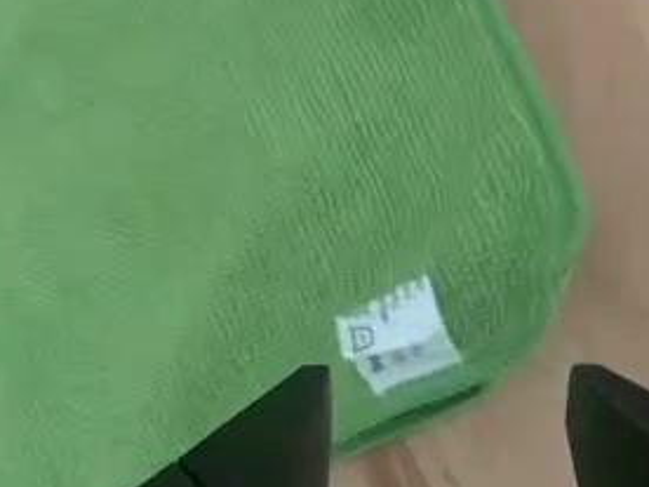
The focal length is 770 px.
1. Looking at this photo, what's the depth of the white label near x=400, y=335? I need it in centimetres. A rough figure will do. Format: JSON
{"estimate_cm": 17}
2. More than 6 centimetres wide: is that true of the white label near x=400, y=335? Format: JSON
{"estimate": false}
